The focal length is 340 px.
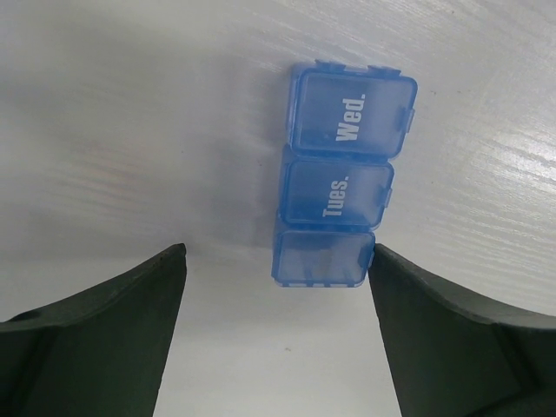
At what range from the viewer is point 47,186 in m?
0.13

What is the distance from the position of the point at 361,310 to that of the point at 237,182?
101 mm

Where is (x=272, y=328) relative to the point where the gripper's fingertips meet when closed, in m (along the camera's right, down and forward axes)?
(-0.003, 0.046, 0.035)

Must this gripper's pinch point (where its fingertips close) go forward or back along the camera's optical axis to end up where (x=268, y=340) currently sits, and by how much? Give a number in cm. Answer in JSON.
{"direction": "forward", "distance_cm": 3.9}

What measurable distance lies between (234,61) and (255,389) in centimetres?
18.8

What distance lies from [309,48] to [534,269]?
0.17 metres

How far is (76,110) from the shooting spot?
0.12 m

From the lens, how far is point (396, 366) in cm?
11.3

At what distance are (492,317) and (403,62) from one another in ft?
0.30

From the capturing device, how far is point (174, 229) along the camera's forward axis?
14.8cm

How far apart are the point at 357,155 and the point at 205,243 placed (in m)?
0.08

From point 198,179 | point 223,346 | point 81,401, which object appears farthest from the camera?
point 223,346

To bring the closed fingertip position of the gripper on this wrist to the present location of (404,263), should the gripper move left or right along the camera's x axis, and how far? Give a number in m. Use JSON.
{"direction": "right", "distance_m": 0.044}

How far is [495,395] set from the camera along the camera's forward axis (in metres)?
0.06

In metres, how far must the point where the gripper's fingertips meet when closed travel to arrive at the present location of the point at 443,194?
0.08

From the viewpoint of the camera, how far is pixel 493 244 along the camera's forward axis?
171 mm

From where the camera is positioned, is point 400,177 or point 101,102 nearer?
point 101,102

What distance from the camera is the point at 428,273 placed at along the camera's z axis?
10.7 centimetres

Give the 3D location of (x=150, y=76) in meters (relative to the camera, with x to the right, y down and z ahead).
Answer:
(-0.045, -0.047, 0.116)

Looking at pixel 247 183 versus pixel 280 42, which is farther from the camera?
pixel 247 183

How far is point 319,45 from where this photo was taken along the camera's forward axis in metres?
0.12

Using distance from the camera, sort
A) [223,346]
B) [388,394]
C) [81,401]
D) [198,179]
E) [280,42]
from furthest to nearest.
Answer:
[388,394]
[223,346]
[198,179]
[280,42]
[81,401]

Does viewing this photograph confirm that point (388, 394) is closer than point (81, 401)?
No

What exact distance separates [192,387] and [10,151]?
0.16 metres

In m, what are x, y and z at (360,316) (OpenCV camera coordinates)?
(0.044, 0.058, 0.187)

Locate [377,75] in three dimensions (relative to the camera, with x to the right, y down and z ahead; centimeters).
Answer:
(3.0, -4.2, 10.5)

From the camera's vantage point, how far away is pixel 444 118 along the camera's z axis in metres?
0.14
